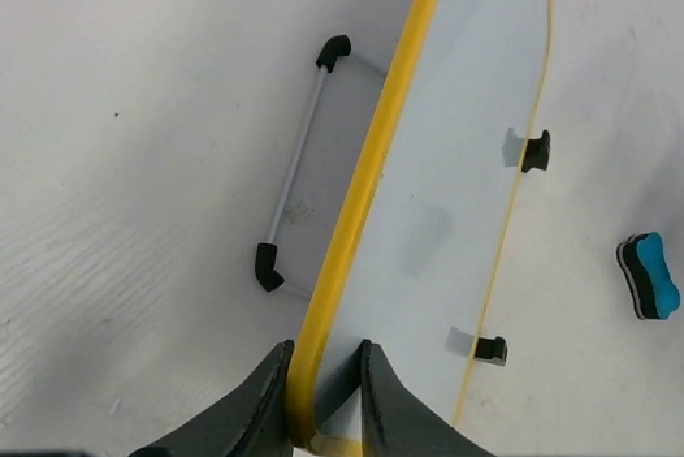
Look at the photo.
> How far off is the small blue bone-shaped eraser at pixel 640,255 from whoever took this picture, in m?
From the viewpoint of this photo, the small blue bone-shaped eraser at pixel 640,255 is 0.415 meters away.
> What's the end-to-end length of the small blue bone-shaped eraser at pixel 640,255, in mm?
Tip to tip, the small blue bone-shaped eraser at pixel 640,255 measures about 73 millimeters.
